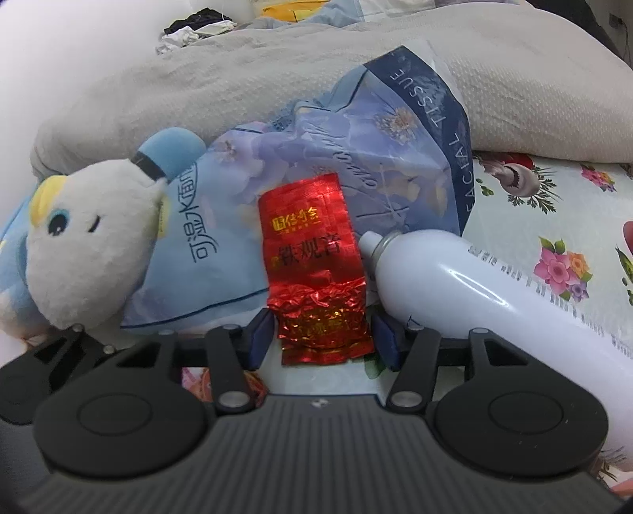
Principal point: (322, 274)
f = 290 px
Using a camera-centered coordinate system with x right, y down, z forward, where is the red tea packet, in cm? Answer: (-0.4, 1.2, 14.7)
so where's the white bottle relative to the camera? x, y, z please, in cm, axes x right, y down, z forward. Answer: (6.9, 2.2, 11.8)
